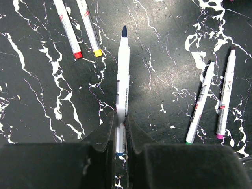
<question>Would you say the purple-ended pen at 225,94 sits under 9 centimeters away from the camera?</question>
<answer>nope</answer>
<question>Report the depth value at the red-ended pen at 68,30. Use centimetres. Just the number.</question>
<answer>19.4</answer>
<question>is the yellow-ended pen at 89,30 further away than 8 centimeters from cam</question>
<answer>yep</answer>
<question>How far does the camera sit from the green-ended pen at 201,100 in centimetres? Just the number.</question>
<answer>21.4</answer>
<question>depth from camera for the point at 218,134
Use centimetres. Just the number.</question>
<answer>22.8</answer>
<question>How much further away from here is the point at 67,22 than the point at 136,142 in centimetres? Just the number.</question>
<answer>11.7</answer>
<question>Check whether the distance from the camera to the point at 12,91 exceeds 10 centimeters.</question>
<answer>yep</answer>
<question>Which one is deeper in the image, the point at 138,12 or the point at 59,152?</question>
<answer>point at 138,12</answer>
